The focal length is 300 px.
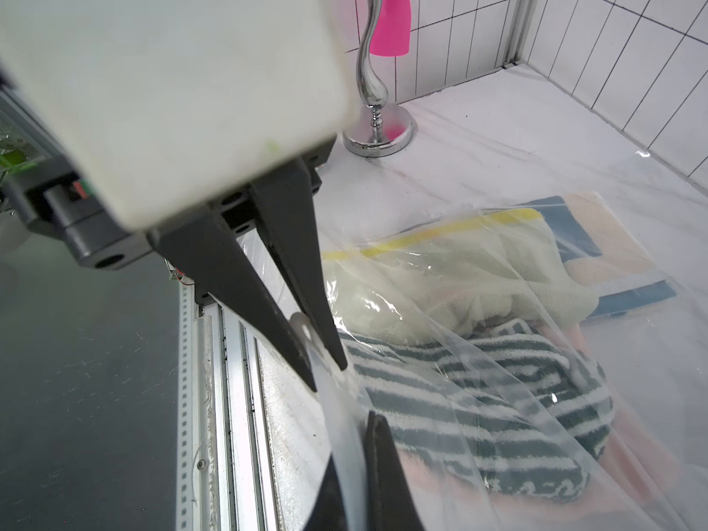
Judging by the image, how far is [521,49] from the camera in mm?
717

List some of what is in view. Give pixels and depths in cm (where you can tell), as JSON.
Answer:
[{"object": "pale yellow towel", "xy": [432, 279], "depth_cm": 39.7}, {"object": "green-and-white striped towel", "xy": [479, 390]}]

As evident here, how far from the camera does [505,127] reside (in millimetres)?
602

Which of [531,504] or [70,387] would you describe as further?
[70,387]

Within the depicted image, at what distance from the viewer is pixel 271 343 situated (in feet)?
0.385

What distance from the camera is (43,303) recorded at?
50.5 centimetres

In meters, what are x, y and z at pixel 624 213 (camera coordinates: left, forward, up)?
(-0.427, 0.453, 0.077)

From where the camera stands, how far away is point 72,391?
41.6 cm

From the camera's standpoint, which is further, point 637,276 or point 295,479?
point 637,276

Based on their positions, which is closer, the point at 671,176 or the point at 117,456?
the point at 117,456

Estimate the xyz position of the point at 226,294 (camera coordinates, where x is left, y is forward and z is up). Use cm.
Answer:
(4.4, 10.6, -1.0)

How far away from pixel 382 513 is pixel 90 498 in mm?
462

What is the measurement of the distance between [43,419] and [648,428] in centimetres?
71.9

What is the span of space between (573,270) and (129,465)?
1.993 ft

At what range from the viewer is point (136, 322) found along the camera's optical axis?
0.463 meters

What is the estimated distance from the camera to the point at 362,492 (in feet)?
0.215

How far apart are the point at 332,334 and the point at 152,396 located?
1.293 ft

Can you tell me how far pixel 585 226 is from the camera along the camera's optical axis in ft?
1.448
